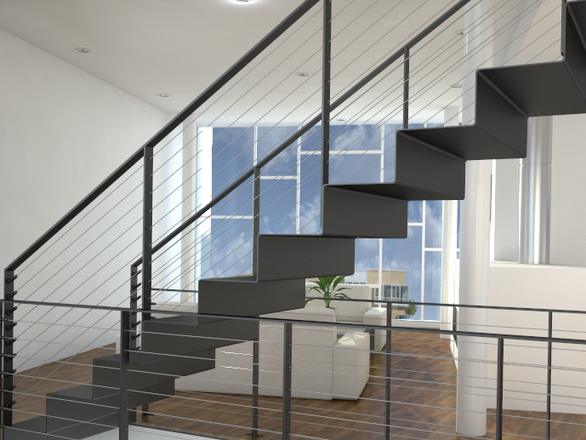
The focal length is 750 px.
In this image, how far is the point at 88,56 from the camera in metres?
5.89

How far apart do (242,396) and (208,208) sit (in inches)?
58.5

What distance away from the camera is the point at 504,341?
453cm

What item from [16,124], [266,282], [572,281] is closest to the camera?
[266,282]

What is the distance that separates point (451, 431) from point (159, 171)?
16.8ft

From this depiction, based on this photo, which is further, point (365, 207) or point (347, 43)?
point (347, 43)

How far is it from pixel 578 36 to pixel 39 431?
252 centimetres

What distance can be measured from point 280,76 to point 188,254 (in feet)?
8.75

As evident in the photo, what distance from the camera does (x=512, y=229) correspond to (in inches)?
253

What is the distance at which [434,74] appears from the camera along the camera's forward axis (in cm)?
648

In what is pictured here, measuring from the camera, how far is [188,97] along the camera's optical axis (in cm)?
753

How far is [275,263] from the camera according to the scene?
2.74 meters

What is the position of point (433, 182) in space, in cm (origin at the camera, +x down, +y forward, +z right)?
(-14, 280, 51)

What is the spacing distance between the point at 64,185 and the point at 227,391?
236 centimetres

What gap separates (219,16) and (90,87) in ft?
6.91

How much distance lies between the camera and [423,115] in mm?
8498

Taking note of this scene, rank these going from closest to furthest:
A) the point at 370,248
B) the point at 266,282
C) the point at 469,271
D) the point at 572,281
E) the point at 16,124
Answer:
1. the point at 266,282
2. the point at 469,271
3. the point at 572,281
4. the point at 16,124
5. the point at 370,248

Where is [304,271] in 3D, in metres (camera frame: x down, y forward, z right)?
(0.20, 2.97, 0.05)

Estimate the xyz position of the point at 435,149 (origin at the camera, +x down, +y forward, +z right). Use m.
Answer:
(-0.26, 2.82, 0.52)

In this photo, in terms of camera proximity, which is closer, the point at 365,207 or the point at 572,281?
the point at 365,207

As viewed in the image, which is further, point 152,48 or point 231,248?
point 231,248

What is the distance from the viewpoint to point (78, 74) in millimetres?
6284

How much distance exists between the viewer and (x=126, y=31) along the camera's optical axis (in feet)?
17.0
